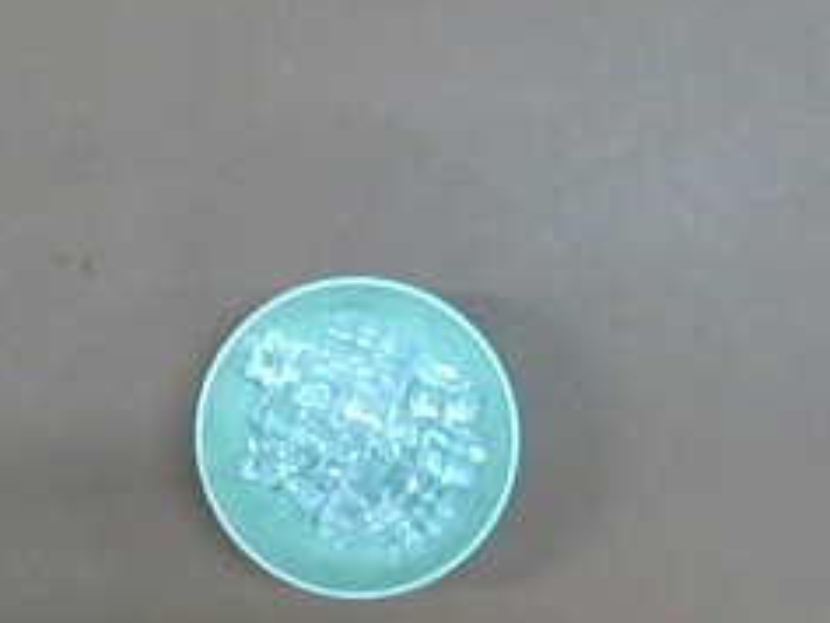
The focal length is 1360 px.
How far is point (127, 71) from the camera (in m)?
0.592
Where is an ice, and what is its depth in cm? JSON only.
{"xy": [365, 432], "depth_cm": 58.8}
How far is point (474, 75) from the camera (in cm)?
59.5
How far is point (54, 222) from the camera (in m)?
0.599
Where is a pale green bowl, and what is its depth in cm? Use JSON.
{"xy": [232, 442], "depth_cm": 58.2}
